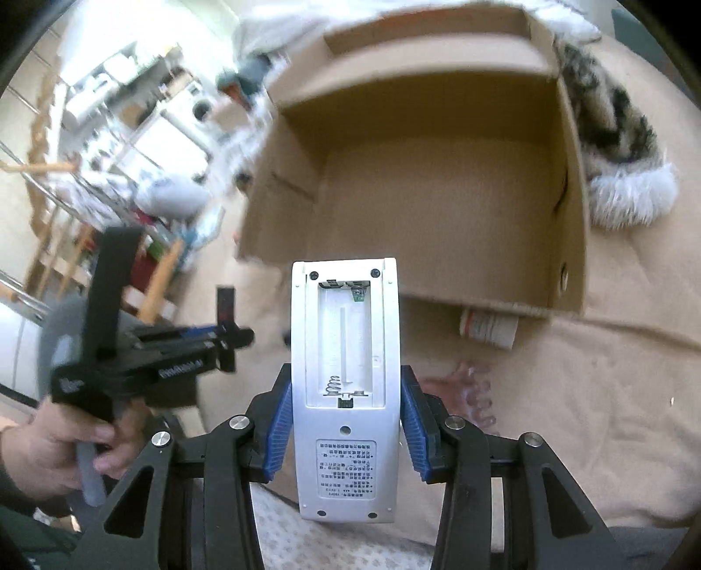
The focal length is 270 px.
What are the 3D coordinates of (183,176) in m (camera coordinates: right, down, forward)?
(-1.268, -0.976, 1.614)

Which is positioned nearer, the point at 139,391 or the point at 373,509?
the point at 373,509

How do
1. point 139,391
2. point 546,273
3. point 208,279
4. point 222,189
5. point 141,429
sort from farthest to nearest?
1. point 208,279
2. point 222,189
3. point 546,273
4. point 141,429
5. point 139,391

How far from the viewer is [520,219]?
0.214 metres

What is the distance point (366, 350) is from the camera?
11.3 centimetres

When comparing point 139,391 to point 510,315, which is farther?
point 510,315

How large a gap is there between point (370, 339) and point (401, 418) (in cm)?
3.6

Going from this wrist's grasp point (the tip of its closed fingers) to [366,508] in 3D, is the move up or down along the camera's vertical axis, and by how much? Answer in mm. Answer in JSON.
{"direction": "down", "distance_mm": 51}

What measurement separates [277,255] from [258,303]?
0.077 m

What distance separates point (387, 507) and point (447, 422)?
5.4cm

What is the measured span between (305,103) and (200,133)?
2908mm

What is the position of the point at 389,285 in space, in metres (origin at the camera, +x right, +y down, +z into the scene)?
(0.017, -0.008, 0.113)

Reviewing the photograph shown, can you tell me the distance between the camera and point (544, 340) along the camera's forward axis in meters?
0.187

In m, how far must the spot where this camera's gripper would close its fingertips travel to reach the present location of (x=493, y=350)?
0.146

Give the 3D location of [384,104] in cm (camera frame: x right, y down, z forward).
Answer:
(3.5, -20.0, 21.5)

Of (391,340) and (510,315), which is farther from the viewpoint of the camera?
(510,315)

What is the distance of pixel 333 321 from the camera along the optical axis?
117 mm

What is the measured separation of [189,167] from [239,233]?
2.727 metres

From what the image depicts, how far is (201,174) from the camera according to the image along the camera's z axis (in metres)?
2.121

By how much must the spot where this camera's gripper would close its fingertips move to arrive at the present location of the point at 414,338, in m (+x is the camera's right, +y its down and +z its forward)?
(0.060, -0.005, 0.114)

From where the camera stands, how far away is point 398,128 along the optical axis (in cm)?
25.5

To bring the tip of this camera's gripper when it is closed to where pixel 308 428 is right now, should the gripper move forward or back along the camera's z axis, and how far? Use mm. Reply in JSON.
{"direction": "back", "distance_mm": 27}

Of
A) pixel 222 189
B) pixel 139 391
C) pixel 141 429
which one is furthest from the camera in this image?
pixel 222 189

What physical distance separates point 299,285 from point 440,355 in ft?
0.526

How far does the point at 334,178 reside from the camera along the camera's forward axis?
1.086 feet

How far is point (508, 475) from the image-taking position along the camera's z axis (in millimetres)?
60

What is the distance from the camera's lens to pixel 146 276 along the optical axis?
1442 millimetres
